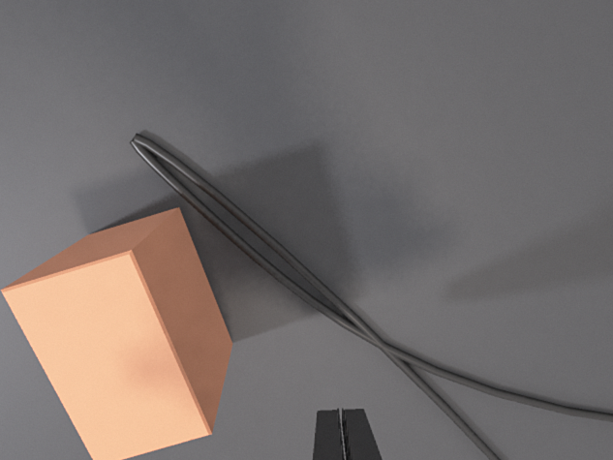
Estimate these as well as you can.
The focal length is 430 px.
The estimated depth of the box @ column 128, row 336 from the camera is 132 mm.
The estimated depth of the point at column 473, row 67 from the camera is 172 mm.
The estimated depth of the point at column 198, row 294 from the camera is 172 mm.
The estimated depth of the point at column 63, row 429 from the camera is 209 mm.
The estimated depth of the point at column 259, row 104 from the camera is 172 mm.
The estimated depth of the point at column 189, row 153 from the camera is 176 mm.
